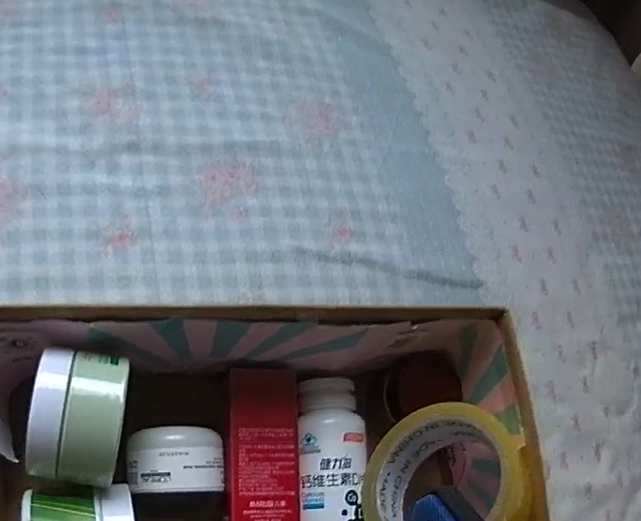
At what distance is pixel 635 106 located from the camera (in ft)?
2.379

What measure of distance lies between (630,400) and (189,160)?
1.488 ft

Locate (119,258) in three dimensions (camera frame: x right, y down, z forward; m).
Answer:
(-0.131, -0.003, 0.363)

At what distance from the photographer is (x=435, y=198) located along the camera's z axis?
48.7cm

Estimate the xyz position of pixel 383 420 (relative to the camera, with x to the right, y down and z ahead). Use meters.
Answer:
(0.045, 0.105, 0.378)

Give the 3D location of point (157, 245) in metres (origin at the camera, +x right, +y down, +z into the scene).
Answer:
(-0.109, -0.011, 0.377)

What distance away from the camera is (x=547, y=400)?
45.1 cm

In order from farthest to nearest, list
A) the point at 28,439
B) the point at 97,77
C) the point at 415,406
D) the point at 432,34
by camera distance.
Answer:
the point at 432,34, the point at 97,77, the point at 415,406, the point at 28,439

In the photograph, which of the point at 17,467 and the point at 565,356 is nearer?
the point at 17,467

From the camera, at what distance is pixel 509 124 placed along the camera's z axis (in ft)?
1.882

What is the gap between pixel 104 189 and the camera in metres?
0.379

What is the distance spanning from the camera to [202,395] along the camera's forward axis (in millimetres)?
340

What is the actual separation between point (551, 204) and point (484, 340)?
25.3 cm

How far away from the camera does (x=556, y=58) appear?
0.674m

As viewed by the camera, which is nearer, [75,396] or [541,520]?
[75,396]

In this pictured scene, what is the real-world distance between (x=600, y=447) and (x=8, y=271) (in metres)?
0.498

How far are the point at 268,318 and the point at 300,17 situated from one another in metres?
0.359

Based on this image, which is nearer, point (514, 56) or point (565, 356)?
point (565, 356)

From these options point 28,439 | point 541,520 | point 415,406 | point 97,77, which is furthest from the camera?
point 97,77

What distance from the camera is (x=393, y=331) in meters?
0.327

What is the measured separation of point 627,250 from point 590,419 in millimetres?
206

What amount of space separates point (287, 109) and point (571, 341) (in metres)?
0.320

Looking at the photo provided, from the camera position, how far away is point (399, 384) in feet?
1.174
